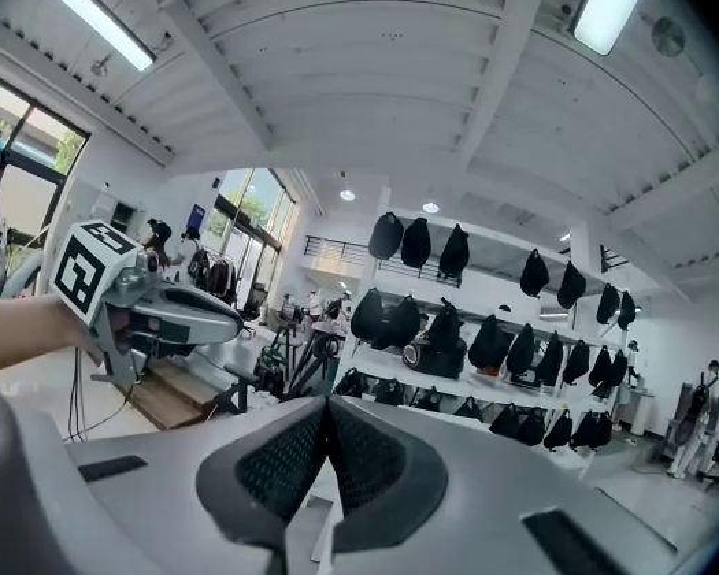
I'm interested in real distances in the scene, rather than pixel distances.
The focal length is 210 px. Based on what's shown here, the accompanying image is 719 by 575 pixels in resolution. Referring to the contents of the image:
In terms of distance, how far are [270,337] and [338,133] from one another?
4.004 metres

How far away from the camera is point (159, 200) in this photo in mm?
2172

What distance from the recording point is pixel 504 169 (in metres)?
1.688

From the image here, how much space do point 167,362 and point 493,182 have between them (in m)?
3.794

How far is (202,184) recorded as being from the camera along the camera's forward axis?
2890 millimetres

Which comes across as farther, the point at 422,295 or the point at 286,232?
the point at 286,232

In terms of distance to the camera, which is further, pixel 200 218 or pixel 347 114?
pixel 200 218

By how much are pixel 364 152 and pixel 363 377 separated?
1.959m

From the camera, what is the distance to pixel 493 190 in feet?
5.740

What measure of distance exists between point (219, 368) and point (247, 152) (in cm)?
260.7

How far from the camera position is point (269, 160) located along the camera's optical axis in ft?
6.436

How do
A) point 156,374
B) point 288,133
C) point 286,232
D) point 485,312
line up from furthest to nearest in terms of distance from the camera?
point 286,232, point 288,133, point 156,374, point 485,312

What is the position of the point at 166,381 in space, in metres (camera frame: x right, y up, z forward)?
(-1.767, -0.874, 1.326)

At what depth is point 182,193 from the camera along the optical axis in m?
2.560

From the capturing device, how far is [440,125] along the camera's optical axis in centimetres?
149.5

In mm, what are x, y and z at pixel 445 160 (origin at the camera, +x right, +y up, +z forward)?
(844, 1198, 1780)

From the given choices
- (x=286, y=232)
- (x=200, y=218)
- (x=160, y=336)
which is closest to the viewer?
(x=160, y=336)

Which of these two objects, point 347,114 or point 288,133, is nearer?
point 347,114

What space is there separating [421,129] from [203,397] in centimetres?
305.2

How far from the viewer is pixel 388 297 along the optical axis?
3.795 feet

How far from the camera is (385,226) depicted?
1084 mm

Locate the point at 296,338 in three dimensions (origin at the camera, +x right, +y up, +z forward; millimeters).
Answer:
(-824, -681, 2599)

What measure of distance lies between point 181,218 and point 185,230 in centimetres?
22.9
